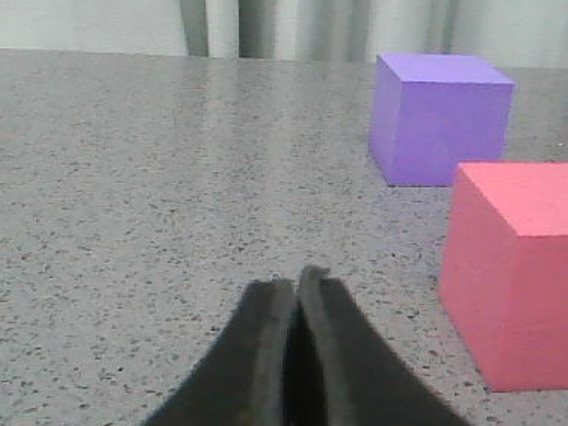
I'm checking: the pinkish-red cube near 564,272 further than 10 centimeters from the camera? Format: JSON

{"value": true}

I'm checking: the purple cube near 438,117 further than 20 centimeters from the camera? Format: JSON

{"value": true}

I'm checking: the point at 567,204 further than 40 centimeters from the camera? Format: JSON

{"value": false}

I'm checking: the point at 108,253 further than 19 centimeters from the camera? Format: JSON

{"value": true}

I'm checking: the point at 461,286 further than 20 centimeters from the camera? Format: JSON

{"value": true}

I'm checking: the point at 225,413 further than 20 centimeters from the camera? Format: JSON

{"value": false}

